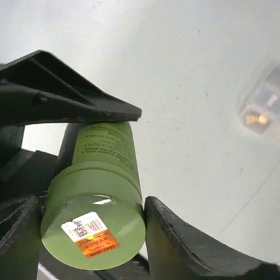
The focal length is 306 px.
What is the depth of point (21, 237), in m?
0.09
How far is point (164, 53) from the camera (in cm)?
41.6
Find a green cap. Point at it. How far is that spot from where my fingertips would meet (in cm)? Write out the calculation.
Where the fingertips would meet: pixel (95, 203), depth: about 14.9 cm
Green cap: pixel (76, 202), depth: about 12.9 cm
Forward = object depth - fingertip depth = 12.9 - 14.9 = -2.0 cm
Right of the fingertips: about -0.8 cm
Down from the fingertips: about -0.3 cm
Straight-line distance = sqrt(forward^2 + right^2 + down^2) = sqrt((-2.0)^2 + (-0.8)^2 + (-0.3)^2) = 2.2 cm
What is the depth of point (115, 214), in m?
0.13
